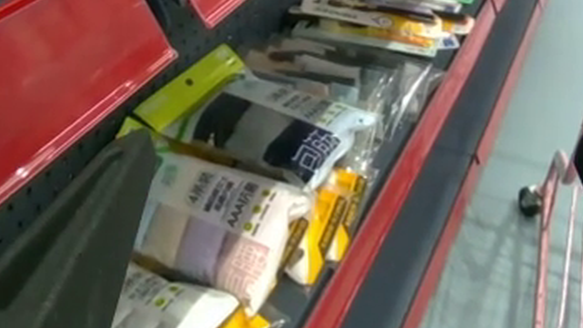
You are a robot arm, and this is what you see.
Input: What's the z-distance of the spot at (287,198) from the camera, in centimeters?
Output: It's 53.8 cm away.
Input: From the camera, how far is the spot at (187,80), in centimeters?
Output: Approximately 68.2 cm.
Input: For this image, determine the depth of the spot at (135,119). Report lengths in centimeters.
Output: About 63.2 cm.
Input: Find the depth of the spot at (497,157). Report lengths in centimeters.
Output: Roughly 135.3 cm.
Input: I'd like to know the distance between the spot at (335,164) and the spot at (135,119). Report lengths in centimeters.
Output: 23.0 cm or so.
